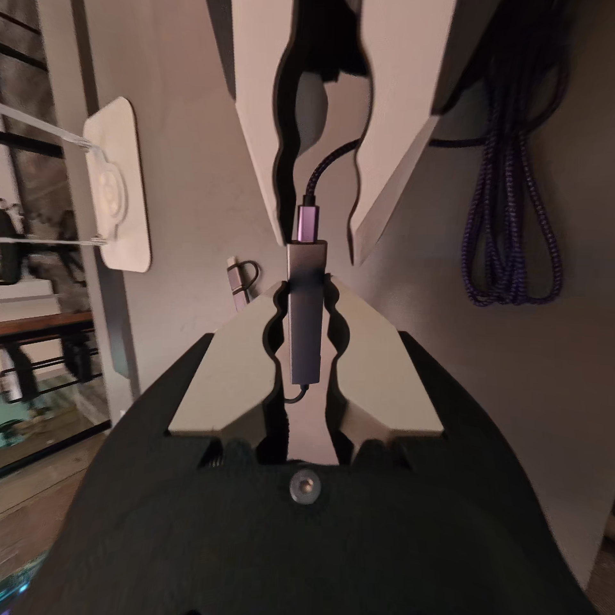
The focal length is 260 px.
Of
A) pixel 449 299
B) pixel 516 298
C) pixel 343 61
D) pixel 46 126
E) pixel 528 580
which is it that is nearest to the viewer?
pixel 528 580

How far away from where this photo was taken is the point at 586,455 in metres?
0.14

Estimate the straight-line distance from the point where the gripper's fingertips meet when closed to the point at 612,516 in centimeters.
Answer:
25.2

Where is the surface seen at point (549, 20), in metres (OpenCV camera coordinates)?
(0.113, -0.134, 0.121)

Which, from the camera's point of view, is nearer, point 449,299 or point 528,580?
point 528,580

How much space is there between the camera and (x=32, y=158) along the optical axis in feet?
9.10

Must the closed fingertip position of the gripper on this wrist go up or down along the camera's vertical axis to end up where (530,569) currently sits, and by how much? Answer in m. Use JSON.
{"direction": "down", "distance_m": 0.057}

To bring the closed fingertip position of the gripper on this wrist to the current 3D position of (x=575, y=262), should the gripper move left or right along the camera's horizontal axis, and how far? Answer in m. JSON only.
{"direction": "right", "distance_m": 0.138}

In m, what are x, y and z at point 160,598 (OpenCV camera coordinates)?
(-0.021, 0.042, 0.037)

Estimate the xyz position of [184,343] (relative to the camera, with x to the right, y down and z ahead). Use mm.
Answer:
(-174, 51, 363)

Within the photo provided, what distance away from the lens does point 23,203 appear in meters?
3.25

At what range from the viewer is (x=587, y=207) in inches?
5.01

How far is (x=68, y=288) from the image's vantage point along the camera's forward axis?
2.86 metres

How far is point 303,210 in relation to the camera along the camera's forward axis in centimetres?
12.8

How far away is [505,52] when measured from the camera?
12.9cm

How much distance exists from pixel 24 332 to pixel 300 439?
1.97 m

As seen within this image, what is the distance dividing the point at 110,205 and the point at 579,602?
1.738 feet

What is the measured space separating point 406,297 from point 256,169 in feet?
0.42

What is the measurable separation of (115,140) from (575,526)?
1.971 feet

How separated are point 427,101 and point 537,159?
0.337 ft

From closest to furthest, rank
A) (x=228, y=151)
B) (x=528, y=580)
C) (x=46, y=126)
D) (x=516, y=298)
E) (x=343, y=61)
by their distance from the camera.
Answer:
(x=528, y=580) → (x=343, y=61) → (x=516, y=298) → (x=228, y=151) → (x=46, y=126)

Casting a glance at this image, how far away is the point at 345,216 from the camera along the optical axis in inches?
7.81

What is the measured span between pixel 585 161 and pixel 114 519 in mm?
217

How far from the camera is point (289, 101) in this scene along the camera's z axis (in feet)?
0.34

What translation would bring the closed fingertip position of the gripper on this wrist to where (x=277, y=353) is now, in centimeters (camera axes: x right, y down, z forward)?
(-3.0, 6.3, 11.2)

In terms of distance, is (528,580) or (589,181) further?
(589,181)
